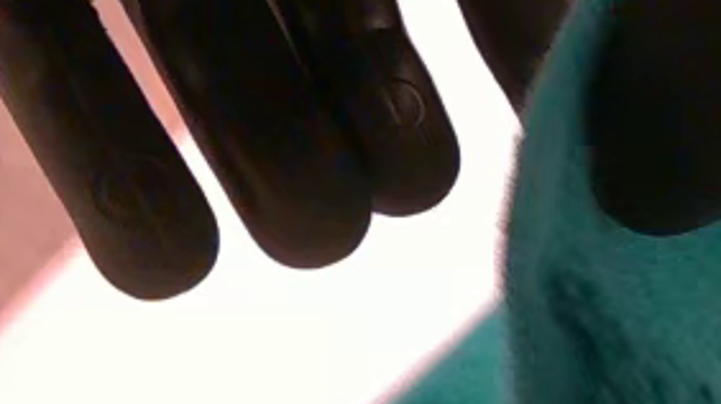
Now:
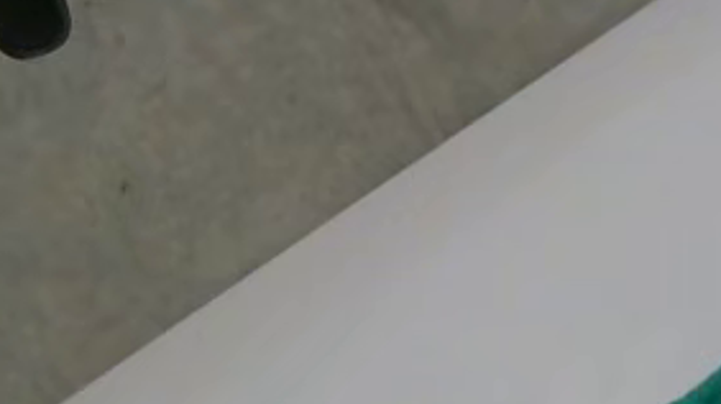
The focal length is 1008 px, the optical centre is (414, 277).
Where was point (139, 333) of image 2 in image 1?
[34, 260]
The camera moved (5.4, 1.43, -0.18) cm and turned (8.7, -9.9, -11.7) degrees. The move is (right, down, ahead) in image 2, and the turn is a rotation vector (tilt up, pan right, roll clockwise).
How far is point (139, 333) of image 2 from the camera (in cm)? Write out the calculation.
In image 1: (34, 260)
Lens distortion: small
Corrected for the turn = (34, 260) rotated by (-8.7, 9.9, 11.7) degrees = (216, 354)
Disparity in x = 216 − 139 = 77 px
Pixels from centre = 216 − 414 = -198 px
Depth = (focal length × move right − pixels from centre × move ahead) / disparity = (1008 × 5.4 − (-198) × (-0.18)) / 77 = (5443.2 − 35.64) / 77 = 5407.56 / 77 = 70.2 cm
